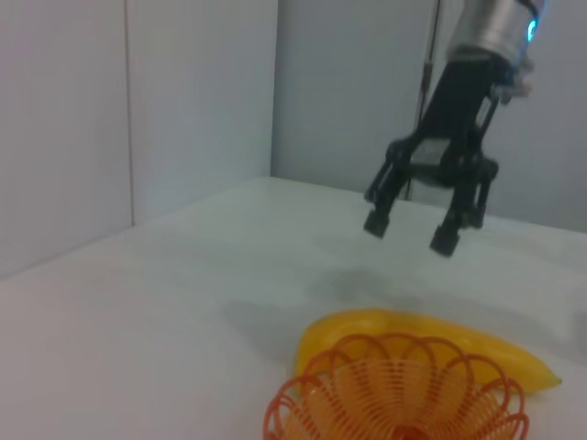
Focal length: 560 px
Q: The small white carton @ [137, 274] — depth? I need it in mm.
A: Not in the image.
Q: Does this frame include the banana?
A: Yes.
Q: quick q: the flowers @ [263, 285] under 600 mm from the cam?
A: No flowers in this image.
